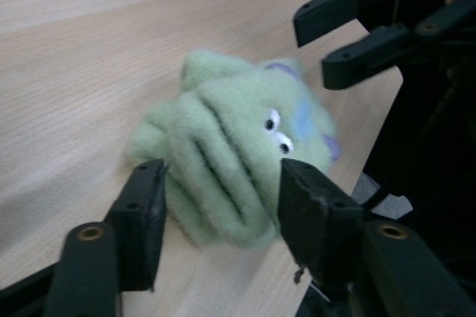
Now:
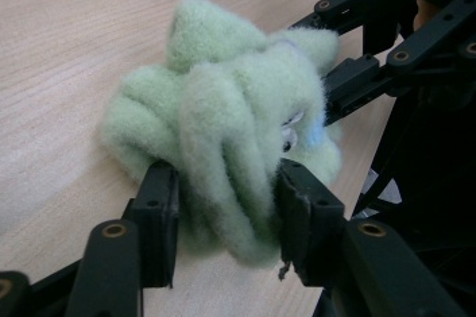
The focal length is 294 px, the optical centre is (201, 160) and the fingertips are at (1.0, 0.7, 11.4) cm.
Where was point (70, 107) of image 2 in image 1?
[103, 123]
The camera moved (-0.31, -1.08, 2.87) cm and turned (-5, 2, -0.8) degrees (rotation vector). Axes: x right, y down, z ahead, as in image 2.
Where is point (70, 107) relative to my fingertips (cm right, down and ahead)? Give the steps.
In image 1: (103, 123)
Lens distortion: small
Without the rotation = (103, 123) rotated by (5, -2, 0.8) degrees = (91, 94)
Disparity in x = 91 - 70 = 21 px
Pixels from centre = 91 - 201 = -110 px
Depth = (focal length × move right - pixels from centre × move ahead) / disparity = (294 × (-0.31) - (-110) × 2.87) / 21 = (-91.14 - (-315.7)) / 21 = 224.56 / 21 = 10.7 cm
Right of the camera = (x - centre x) × depth / focal length = (70 - 201) × 10.7 / 294 = -4.8 cm
Down from the camera = (y - centre y) × depth / focal length = (107 - 160) × 10.7 / 294 = -1.9 cm
From the fingertips = (right, down, depth) - fingertips = (-4.8, -1.9, 10.7) - (1.0, 0.7, 11.4) = (-5.8, -2.6, -0.7) cm
Between the fingers? no
